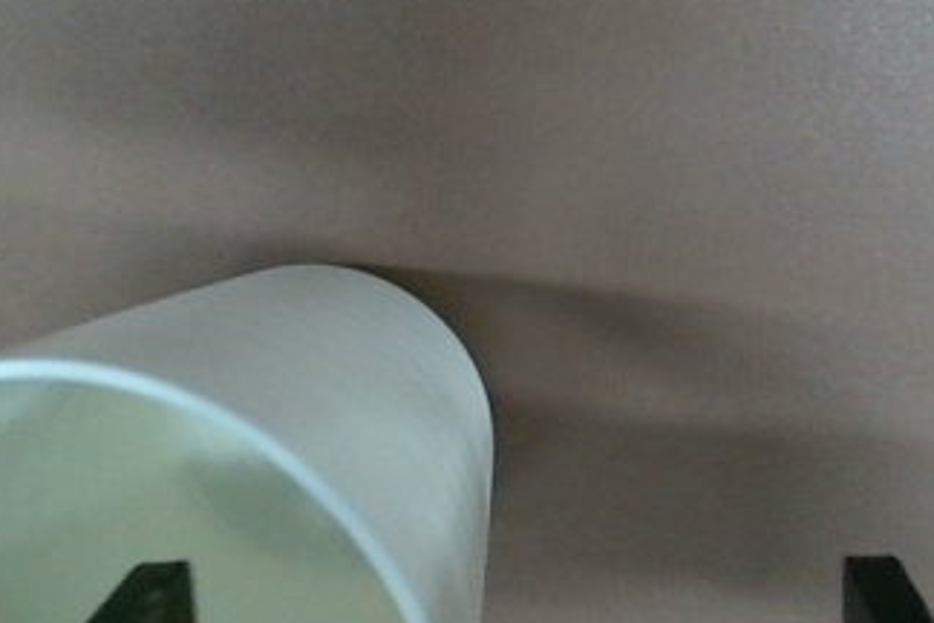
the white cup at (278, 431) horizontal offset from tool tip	Left 1.8 cm
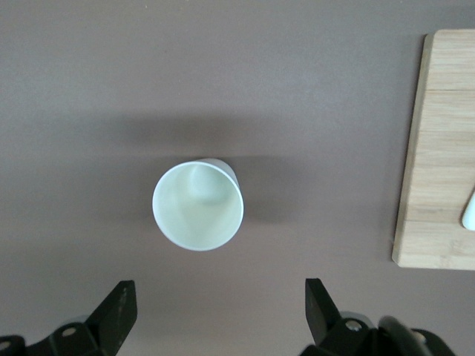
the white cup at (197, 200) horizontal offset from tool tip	Left 3.3 cm
